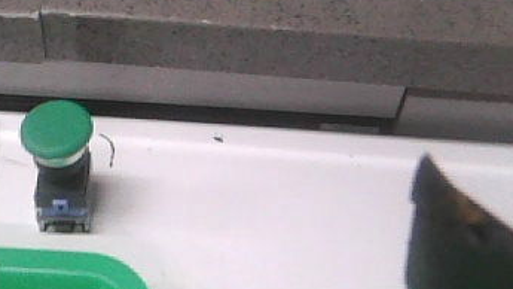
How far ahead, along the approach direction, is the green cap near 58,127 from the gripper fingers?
Close to 24.5cm.
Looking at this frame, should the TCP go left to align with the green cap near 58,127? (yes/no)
yes
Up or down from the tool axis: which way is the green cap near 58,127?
Shift down.
